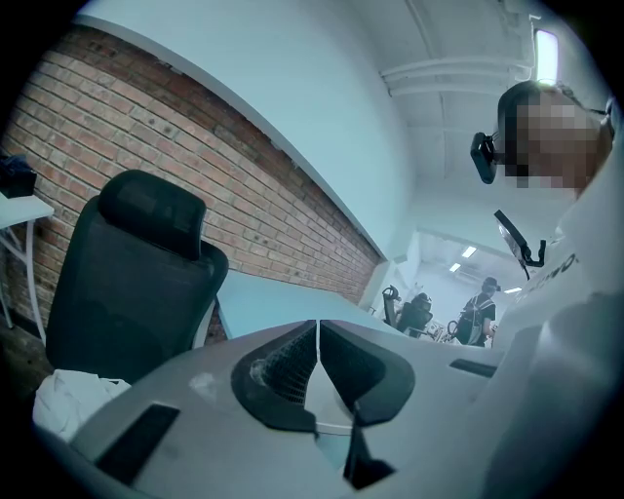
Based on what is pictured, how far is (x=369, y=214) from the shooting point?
1.290 m

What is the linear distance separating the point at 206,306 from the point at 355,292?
6.197 feet

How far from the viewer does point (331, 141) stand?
2.452 ft

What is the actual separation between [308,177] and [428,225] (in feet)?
6.742

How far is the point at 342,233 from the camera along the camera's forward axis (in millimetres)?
1313

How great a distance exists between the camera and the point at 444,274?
14.113 ft

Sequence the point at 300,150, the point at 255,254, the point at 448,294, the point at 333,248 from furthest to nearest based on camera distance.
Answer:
1. the point at 448,294
2. the point at 333,248
3. the point at 255,254
4. the point at 300,150

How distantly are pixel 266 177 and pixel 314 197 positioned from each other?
0.362m

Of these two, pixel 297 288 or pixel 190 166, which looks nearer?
pixel 190 166

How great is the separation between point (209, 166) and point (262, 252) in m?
0.523

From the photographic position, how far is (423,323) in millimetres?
1913

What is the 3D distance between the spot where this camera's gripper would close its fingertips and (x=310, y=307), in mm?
718

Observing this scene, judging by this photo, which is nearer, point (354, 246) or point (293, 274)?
point (293, 274)

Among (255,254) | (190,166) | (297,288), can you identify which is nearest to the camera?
(190,166)

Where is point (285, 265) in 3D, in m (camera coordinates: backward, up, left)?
(-0.975, -0.112, 0.196)

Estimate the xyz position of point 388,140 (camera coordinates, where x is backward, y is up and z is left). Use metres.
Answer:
(-1.163, 1.057, -0.723)

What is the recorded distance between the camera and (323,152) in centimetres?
73.4

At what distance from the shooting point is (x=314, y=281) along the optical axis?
124.7 cm

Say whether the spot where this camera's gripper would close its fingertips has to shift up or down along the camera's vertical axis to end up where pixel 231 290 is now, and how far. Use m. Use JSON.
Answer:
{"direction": "down", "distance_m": 0.112}

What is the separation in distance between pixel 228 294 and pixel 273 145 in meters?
0.740

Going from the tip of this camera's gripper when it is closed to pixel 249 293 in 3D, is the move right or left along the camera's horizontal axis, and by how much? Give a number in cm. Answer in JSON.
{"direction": "left", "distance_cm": 28.4}

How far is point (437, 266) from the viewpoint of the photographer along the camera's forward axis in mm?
4534

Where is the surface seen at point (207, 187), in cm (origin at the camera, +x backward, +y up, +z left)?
(-53.5, 26.8, 46.8)

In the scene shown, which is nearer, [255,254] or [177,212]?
[177,212]

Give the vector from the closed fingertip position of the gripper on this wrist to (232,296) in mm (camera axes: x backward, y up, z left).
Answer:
(-379, -123, 309)

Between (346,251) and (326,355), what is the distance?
4.573 feet

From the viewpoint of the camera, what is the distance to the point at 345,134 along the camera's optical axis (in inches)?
31.15
